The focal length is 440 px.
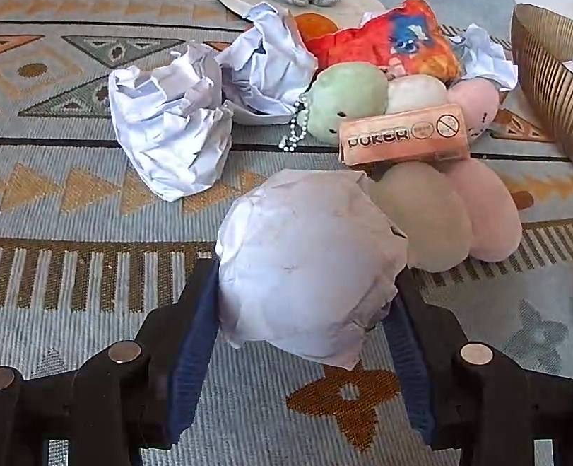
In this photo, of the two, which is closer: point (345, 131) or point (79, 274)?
point (79, 274)

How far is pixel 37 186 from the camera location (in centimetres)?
16.9

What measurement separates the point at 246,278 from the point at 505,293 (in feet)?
0.488

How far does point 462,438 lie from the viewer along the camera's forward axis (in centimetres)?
7.1

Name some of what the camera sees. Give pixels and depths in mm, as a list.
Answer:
- crumpled paper ball (310, 263): 98 mm

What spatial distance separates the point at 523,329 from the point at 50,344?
198 mm

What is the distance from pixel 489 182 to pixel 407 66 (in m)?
0.079

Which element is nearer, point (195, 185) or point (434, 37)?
point (195, 185)

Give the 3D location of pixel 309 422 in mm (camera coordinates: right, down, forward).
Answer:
(7, 65, 139)

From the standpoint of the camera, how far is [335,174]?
0.383 feet

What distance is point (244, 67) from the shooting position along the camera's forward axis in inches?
7.81

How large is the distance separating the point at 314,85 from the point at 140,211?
0.103 metres

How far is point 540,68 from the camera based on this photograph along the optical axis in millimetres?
247

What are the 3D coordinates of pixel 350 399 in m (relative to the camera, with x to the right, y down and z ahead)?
(0.022, 0.060, 0.147)

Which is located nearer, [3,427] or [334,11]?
[3,427]

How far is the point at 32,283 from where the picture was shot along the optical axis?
0.143 m

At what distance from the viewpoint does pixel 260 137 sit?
0.737 feet

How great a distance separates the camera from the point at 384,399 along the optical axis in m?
0.149
